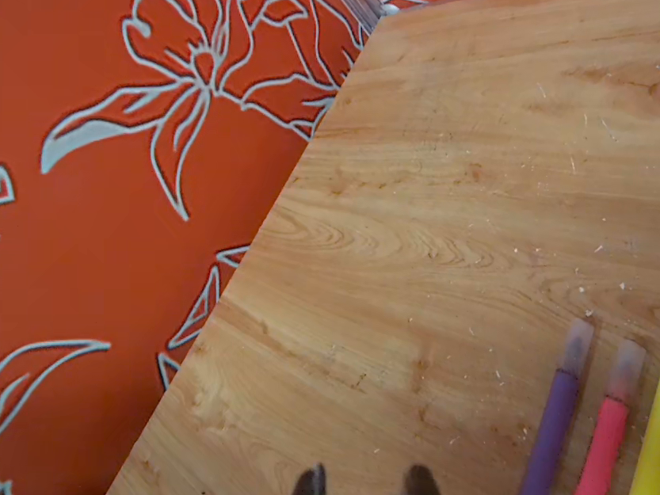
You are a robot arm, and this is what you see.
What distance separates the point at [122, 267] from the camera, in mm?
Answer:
Depth: 645 millimetres.
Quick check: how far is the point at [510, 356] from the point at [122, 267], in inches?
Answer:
Somewhere around 18.0 inches.
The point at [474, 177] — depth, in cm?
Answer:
Maybe 48.7 centimetres.
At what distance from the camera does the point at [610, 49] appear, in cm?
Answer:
Around 45.0 centimetres.
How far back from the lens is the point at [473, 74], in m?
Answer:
It's roughly 0.562 metres from the lens.
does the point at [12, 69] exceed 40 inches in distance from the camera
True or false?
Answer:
False.
